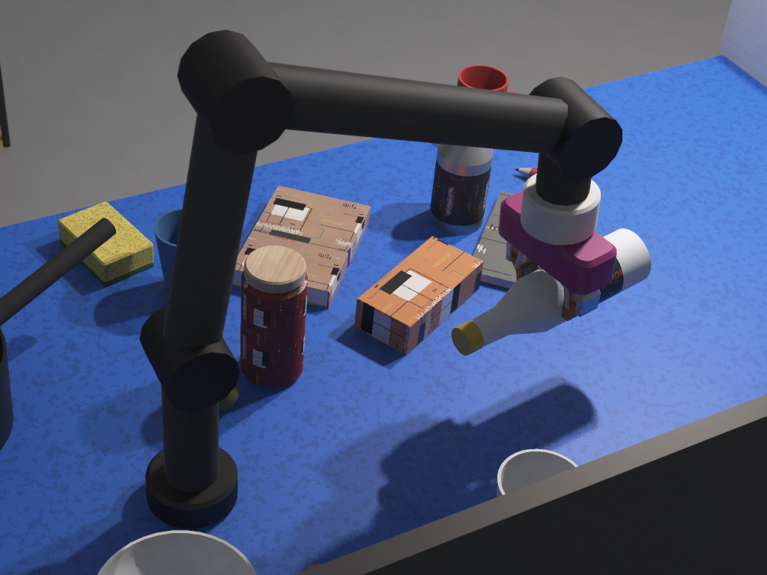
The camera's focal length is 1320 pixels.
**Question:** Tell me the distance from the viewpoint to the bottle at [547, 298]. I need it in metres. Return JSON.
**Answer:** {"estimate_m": 1.3}

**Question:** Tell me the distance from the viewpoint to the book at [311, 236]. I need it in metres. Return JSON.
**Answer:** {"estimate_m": 1.6}

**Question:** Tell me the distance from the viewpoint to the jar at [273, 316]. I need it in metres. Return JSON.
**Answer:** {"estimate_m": 1.3}

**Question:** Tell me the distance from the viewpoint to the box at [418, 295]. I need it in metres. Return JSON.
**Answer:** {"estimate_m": 1.5}

